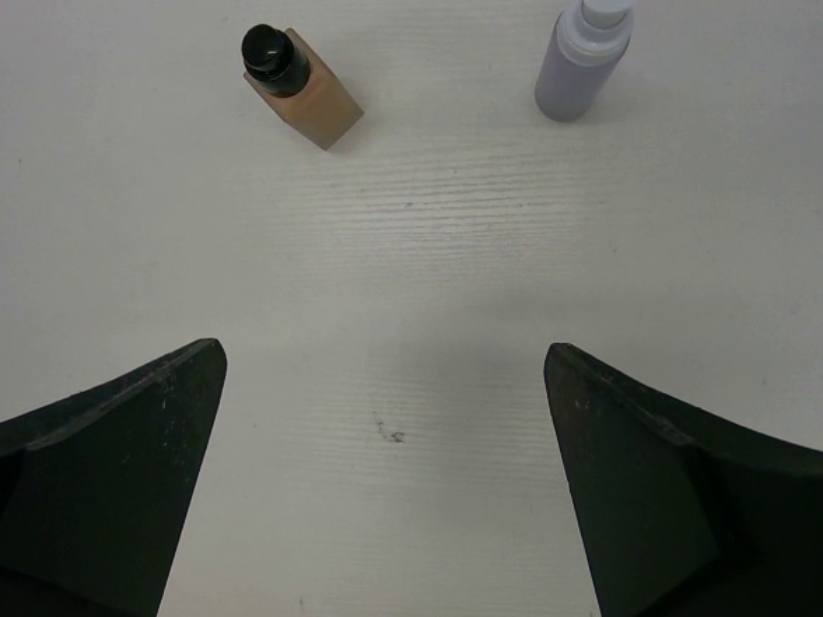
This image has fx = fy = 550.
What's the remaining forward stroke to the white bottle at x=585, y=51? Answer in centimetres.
12.0 centimetres.

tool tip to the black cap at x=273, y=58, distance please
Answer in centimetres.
13.2 centimetres.

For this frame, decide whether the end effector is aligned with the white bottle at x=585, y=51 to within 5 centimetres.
Nope.

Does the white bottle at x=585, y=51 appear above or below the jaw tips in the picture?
Above.

